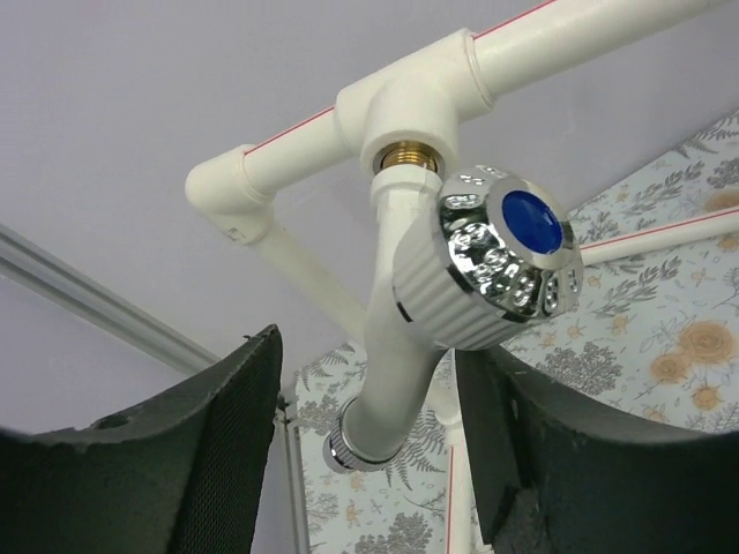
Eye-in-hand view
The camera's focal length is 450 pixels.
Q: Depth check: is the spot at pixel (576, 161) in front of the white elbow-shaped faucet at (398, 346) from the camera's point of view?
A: no
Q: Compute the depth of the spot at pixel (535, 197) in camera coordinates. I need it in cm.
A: around 9.3 cm
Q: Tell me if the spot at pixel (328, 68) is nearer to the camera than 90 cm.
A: yes
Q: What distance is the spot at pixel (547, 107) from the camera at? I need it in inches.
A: around 19.9 in
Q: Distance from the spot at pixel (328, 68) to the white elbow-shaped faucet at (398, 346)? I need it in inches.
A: around 15.2 in
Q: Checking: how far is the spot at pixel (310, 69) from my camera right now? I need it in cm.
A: around 42.8 cm
